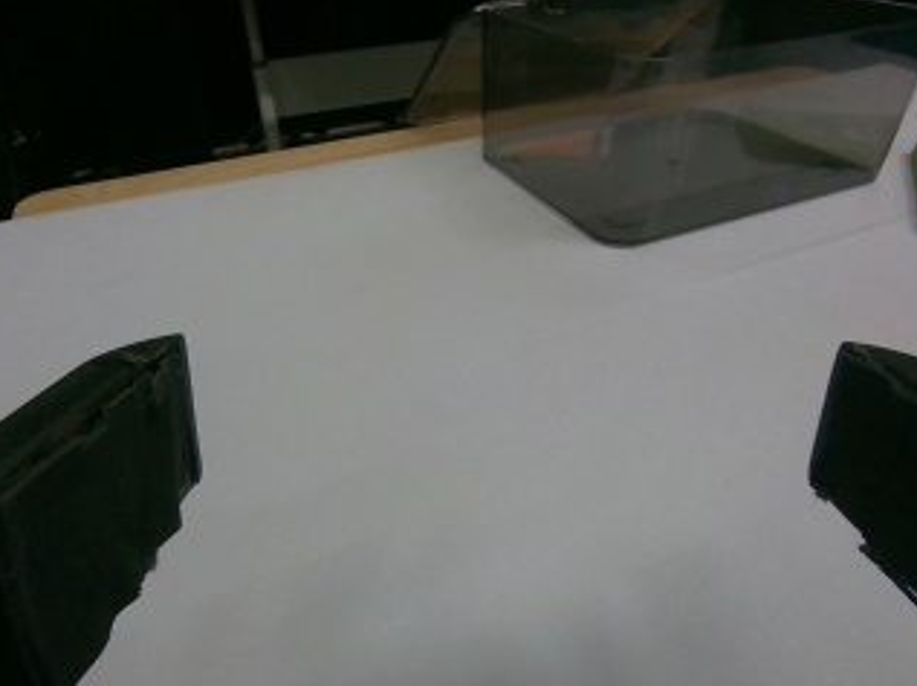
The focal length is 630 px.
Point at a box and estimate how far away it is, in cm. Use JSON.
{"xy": [689, 108], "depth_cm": 30.7}
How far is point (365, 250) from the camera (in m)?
0.349
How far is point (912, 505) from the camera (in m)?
0.071
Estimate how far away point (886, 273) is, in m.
0.321
